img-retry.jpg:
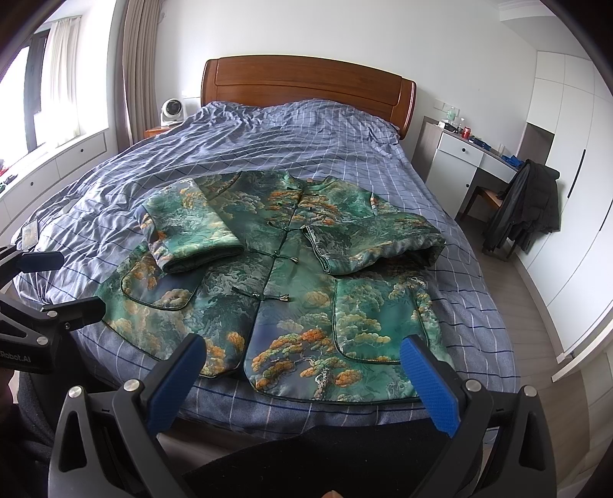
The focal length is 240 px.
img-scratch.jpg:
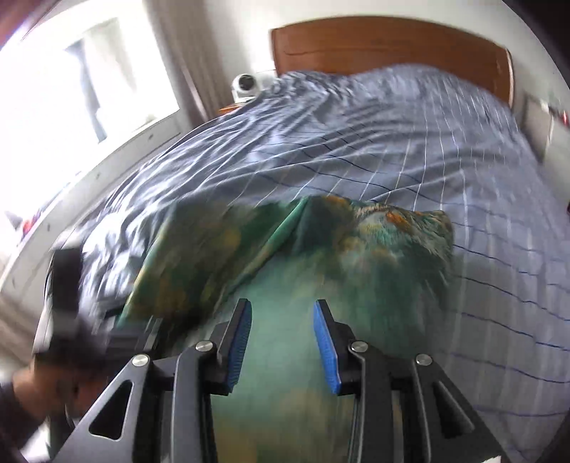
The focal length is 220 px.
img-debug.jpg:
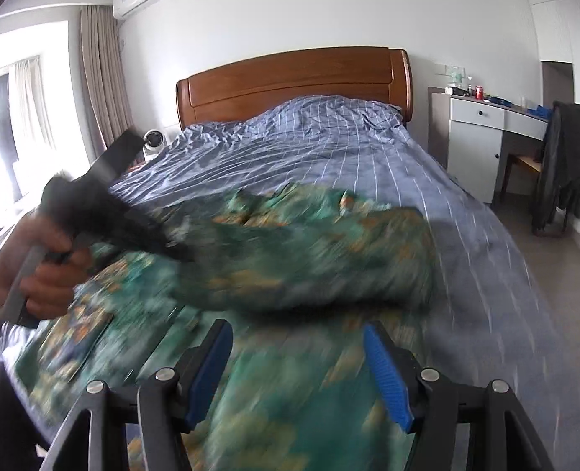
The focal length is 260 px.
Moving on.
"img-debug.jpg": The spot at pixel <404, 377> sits 0.07 m from the camera.
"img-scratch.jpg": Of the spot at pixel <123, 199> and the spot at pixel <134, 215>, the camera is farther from the spot at pixel <123, 199>.
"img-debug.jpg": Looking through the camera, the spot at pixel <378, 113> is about 1.25 m away.
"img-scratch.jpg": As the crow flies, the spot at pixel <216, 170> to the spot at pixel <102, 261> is 0.34 m.
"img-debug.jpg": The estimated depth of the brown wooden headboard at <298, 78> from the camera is 1.60 m.
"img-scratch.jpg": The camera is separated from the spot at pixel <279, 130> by 0.62 m.
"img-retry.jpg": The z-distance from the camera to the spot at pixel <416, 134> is 1.72 m.
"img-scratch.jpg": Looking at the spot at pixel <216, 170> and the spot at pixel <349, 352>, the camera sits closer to the spot at pixel <349, 352>.
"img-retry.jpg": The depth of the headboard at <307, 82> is 1.47 m.
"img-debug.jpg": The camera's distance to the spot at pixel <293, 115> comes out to 1.41 m.
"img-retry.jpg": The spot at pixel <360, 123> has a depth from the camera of 1.36 m.
